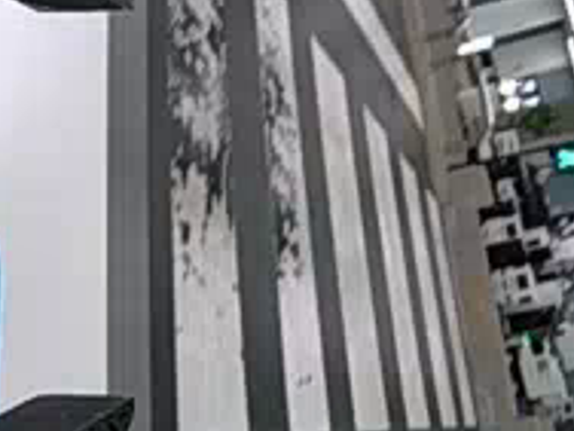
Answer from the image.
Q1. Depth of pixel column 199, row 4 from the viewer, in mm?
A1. Approximately 2672 mm.

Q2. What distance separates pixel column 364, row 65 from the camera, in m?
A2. Maybe 5.180 m.

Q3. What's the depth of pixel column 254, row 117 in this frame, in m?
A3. Looks like 2.916 m.

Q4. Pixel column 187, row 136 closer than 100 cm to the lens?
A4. No

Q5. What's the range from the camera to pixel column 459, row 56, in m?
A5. Pixel column 459, row 56 sits about 7.533 m away.

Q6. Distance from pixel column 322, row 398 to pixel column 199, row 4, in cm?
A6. I'd say 172.2 cm.

